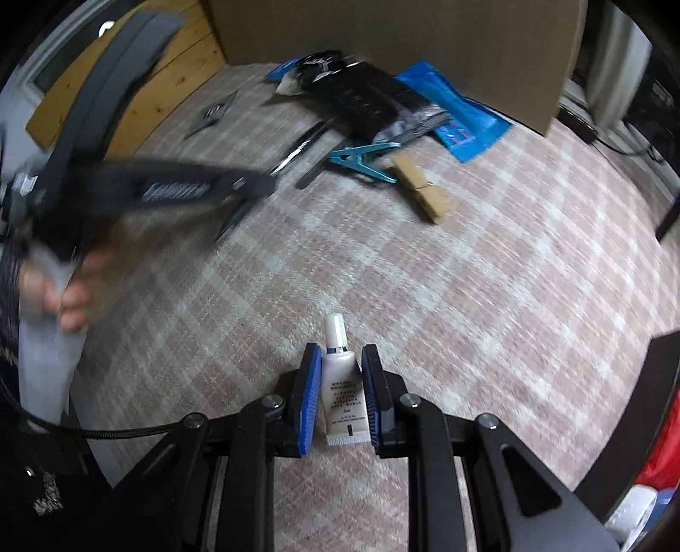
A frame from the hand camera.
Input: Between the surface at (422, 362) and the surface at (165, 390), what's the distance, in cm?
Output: 20.1 cm
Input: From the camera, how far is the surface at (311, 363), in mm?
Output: Somewhere near 102 mm.
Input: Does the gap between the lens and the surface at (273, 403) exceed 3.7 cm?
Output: Yes.
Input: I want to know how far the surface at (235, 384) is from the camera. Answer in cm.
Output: I'd estimate 15.9 cm.
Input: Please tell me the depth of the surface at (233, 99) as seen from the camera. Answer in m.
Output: About 0.275 m.
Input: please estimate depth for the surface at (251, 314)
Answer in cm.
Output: Estimated at 17.1 cm.
